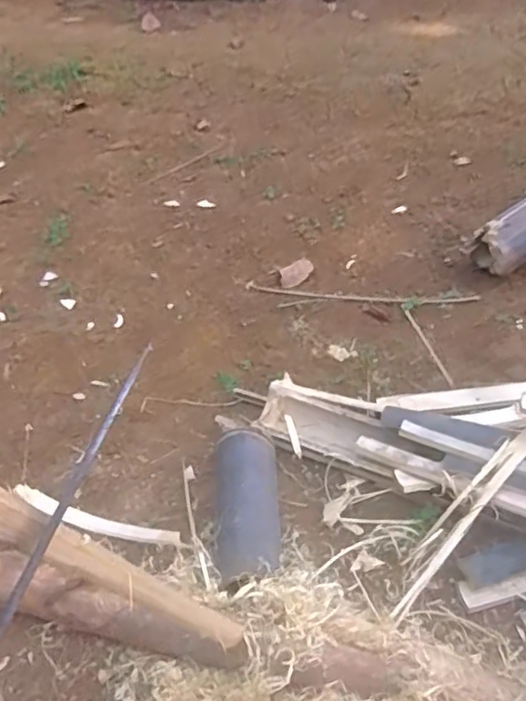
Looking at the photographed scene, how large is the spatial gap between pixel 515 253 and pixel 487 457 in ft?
1.814

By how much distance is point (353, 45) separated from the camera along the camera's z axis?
219.3 centimetres

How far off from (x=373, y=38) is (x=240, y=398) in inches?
67.28

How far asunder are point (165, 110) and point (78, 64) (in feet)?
1.362

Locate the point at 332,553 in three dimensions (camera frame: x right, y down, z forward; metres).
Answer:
(0.096, 0.280, 0.826)

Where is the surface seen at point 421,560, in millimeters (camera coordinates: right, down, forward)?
(212, 281, 798)

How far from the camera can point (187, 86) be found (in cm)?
193.5

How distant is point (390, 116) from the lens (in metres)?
1.803

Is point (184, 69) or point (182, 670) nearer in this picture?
point (182, 670)

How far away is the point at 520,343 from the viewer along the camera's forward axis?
1.152 m

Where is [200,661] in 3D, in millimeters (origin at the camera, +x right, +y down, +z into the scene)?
(-73, 365, 690)

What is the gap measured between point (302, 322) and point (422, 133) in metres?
0.824

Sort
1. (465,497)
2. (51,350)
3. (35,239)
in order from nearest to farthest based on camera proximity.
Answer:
(465,497)
(51,350)
(35,239)

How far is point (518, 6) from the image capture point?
2395 mm

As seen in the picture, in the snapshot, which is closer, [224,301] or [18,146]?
[224,301]

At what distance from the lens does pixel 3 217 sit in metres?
1.470

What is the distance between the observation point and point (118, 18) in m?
2.479

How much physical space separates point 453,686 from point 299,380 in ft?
1.805

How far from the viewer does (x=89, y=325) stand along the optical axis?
1184 millimetres

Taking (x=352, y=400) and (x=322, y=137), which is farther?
(x=322, y=137)

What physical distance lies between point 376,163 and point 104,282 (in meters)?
0.773

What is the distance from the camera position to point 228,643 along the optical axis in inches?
25.68

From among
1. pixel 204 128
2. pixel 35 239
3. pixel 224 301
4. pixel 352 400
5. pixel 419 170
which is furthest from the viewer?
pixel 204 128
